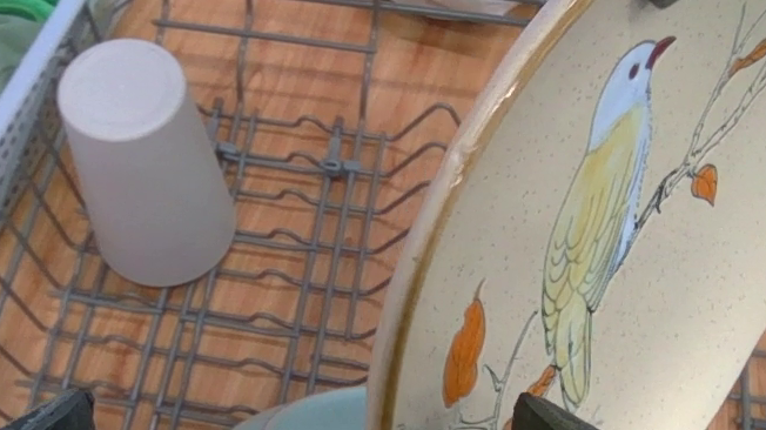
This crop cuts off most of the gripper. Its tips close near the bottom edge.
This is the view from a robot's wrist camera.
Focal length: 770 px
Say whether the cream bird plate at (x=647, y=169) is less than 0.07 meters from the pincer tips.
no
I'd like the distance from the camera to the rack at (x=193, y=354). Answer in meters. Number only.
0.452
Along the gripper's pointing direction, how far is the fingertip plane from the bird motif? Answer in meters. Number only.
0.047
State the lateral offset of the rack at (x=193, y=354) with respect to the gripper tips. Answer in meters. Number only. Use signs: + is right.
-0.067
